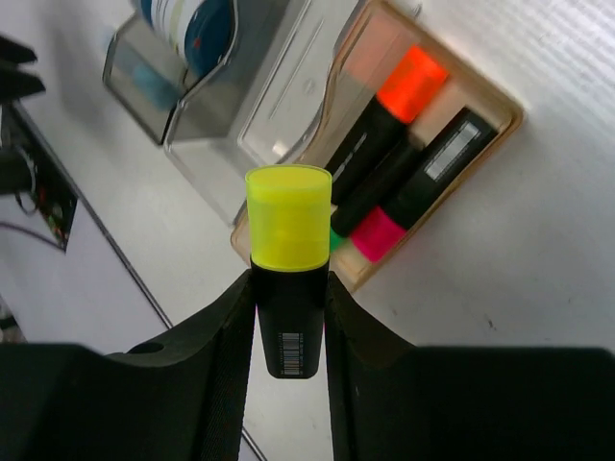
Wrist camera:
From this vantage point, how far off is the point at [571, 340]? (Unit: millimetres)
Roughly 203 millimetres
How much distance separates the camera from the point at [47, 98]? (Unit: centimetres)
Roughly 47.2 centimetres
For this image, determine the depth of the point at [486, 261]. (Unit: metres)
Roughly 0.219 metres
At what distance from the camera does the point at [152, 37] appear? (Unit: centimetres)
Roughly 27.6 centimetres
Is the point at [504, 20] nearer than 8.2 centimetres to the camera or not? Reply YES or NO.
NO
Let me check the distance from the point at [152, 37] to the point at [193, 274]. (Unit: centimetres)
Roughly 21.7 centimetres
